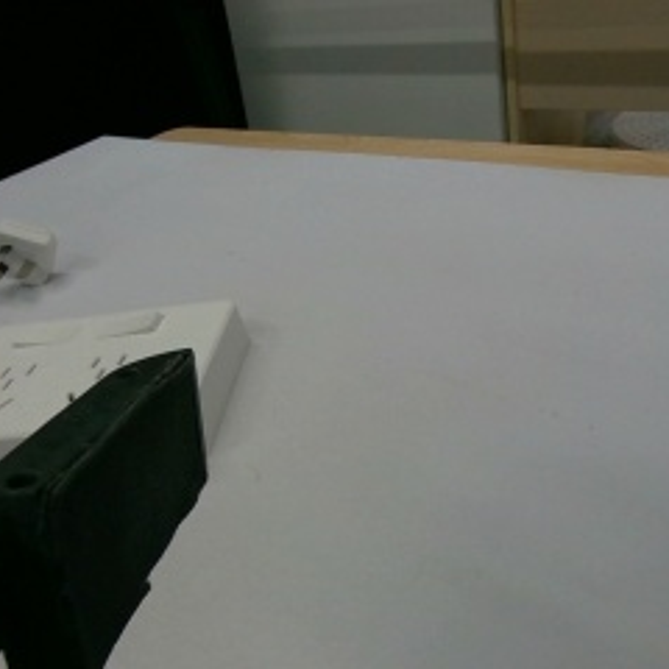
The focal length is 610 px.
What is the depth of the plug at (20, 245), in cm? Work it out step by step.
True span ≈ 3.6 cm
Edge pixels: (17, 279), (23, 224)
Apparent span = sqrt((23 - 17)^2 + (279 - 224)^2) = 55 px
Distance from the camera = focal length * true span / apparent span = 610 * 3.6 / 55 = 39.9 cm
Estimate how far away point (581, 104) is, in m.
1.389
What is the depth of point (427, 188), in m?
0.434
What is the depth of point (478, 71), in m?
1.441
